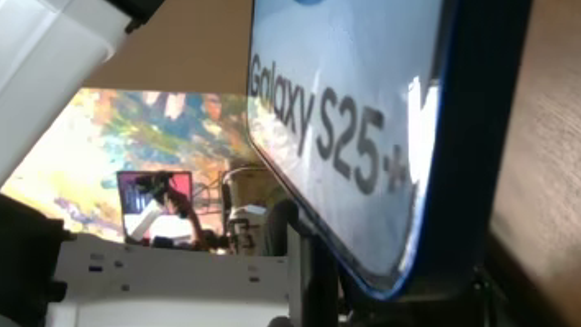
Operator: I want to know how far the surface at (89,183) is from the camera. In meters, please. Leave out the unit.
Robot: 2.343
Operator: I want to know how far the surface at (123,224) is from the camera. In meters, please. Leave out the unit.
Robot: 2.302
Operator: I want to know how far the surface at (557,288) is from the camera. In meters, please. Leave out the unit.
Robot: 0.394
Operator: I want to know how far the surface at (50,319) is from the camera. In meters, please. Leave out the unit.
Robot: 0.319
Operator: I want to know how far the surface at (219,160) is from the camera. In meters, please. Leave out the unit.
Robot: 2.439
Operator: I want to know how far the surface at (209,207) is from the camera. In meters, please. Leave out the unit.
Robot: 2.283
